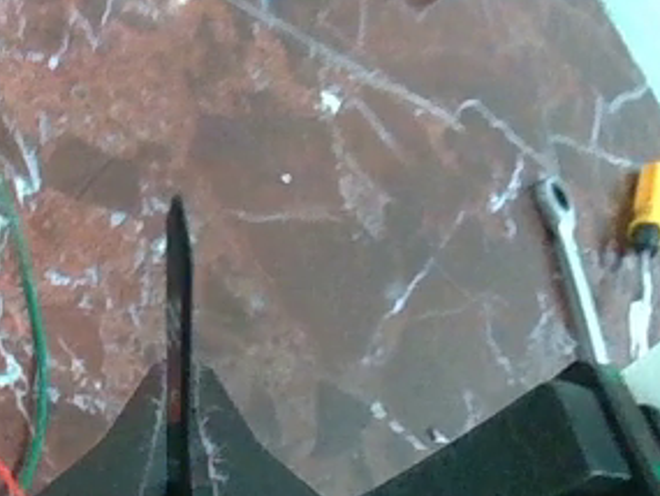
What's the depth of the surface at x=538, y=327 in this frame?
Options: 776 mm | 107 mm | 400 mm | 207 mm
400 mm
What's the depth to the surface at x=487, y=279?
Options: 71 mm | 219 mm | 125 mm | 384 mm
384 mm
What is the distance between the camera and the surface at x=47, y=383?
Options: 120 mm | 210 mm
210 mm
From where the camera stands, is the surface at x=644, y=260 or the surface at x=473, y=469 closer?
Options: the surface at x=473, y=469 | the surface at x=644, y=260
the surface at x=473, y=469
